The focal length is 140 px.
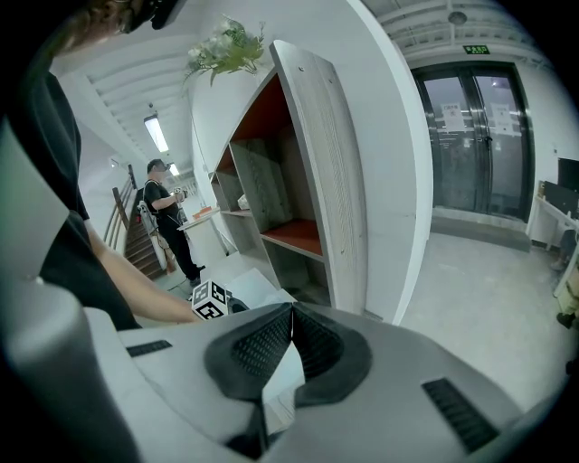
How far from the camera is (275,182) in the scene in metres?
0.399

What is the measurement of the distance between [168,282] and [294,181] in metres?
2.563

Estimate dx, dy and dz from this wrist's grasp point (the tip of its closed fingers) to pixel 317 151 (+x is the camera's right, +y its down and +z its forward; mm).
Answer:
(38, -152, 43)

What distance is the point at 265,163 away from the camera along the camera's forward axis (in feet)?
1.211

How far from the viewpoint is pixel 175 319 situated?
25.4 centimetres

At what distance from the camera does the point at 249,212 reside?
0.410 metres

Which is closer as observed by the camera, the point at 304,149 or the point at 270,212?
the point at 304,149

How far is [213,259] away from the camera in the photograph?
57.86 inches

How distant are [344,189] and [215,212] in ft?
5.455

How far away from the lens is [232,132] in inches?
10.13

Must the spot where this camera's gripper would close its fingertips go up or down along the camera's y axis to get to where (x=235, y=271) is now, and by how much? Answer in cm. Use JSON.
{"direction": "down", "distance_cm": 17.4}

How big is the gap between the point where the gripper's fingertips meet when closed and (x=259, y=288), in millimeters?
518

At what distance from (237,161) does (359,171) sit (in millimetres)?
296

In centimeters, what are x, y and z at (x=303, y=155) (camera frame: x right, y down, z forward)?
(1.4, -9.2, 15.0)

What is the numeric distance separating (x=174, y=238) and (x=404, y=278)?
1.853m

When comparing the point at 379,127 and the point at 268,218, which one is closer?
the point at 379,127

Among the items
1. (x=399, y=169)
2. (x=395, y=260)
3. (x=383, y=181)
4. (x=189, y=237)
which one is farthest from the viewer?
(x=189, y=237)

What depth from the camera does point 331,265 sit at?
0.200m

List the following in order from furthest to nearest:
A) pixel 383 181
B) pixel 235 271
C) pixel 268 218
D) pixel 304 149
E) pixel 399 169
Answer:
pixel 235 271, pixel 268 218, pixel 383 181, pixel 399 169, pixel 304 149

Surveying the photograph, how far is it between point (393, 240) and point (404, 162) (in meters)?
0.141

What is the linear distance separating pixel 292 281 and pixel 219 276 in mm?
512

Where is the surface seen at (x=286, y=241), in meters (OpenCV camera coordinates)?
(-0.011, 0.019, 0.303)

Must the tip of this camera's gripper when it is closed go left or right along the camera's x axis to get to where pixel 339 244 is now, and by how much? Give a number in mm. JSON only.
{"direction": "right", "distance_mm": 81}

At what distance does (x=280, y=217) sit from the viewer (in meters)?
0.429

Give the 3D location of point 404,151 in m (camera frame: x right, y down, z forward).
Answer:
(0.168, -0.122, 0.150)

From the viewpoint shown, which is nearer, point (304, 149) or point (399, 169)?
point (304, 149)

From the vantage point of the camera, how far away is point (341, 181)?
184mm
